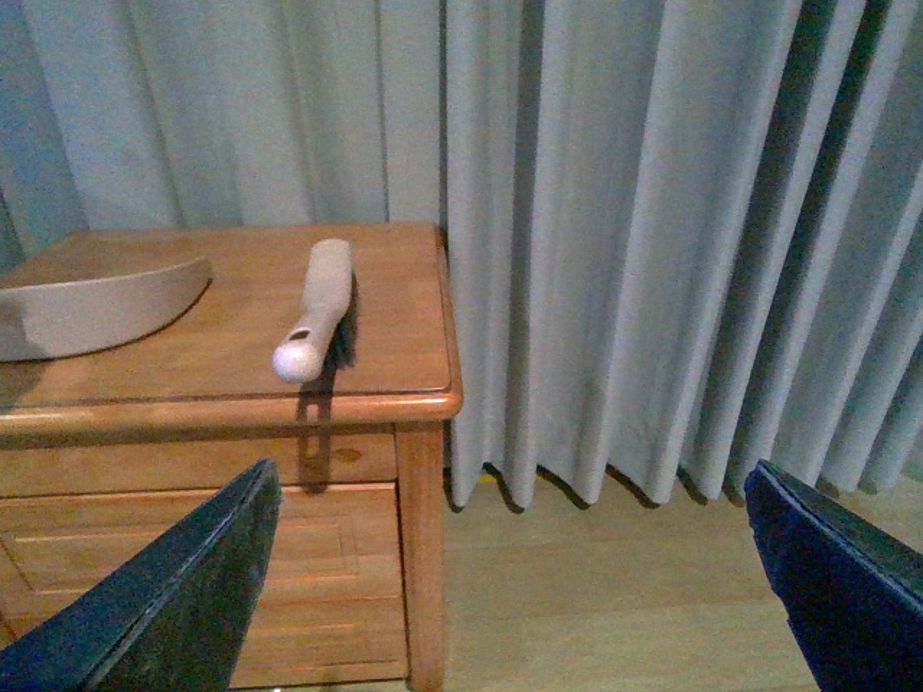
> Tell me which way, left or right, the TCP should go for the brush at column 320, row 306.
Left
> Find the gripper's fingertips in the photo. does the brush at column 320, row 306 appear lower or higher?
Higher
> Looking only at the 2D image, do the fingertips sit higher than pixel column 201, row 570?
Yes
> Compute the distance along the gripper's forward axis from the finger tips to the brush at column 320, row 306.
~297 mm
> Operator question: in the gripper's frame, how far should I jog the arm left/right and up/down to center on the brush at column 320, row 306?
Left by 110 mm, down by 108 mm
